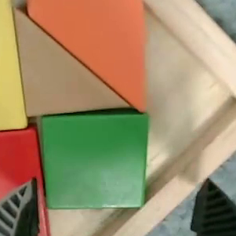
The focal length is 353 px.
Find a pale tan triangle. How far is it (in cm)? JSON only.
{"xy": [58, 78], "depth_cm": 11.5}
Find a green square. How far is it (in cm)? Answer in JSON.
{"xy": [94, 160], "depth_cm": 12.3}
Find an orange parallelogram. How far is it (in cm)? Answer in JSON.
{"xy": [89, 19], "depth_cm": 10.9}
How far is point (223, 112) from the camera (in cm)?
12.5
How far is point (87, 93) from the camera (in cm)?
11.7
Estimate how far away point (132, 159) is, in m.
0.12
